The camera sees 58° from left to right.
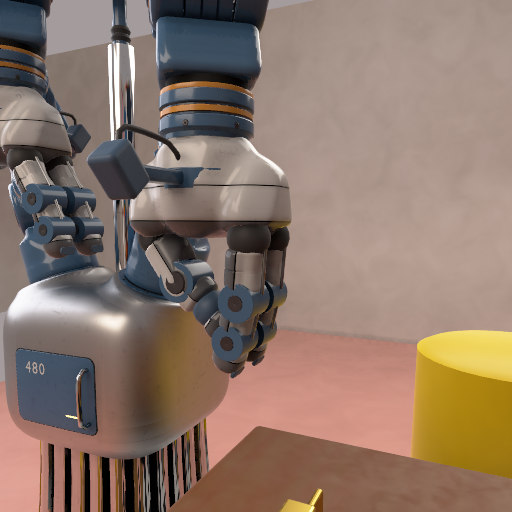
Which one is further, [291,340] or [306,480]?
[291,340]

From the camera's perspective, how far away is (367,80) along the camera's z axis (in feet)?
14.073

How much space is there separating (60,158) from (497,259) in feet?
13.744

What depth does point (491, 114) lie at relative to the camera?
3.880m

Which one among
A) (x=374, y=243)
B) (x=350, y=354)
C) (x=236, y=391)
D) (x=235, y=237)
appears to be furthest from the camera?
(x=374, y=243)

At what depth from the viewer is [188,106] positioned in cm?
26.5

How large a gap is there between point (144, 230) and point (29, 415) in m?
0.680

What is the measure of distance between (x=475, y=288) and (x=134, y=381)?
3.902 metres

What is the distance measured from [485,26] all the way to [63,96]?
15.821 feet

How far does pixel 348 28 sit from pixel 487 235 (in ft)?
7.481

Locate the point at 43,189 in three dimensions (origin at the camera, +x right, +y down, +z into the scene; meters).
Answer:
(-0.158, -0.049, 0.343)

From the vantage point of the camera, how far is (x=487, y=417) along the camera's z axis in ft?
2.667

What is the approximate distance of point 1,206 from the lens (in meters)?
5.638

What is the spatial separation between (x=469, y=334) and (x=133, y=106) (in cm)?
89.6

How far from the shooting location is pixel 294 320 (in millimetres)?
4760

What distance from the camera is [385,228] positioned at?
14.143ft

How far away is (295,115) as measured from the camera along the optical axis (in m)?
4.607

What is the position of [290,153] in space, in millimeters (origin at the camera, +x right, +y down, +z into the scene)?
(347, -1032, 4657)

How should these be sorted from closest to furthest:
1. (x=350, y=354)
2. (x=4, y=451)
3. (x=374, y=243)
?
(x=4, y=451)
(x=350, y=354)
(x=374, y=243)

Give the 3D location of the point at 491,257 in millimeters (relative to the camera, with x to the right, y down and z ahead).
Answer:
(2012, 13, 3952)

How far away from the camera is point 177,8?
0.269 m

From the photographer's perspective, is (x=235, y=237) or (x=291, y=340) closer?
(x=235, y=237)

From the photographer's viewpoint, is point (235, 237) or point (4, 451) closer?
point (235, 237)
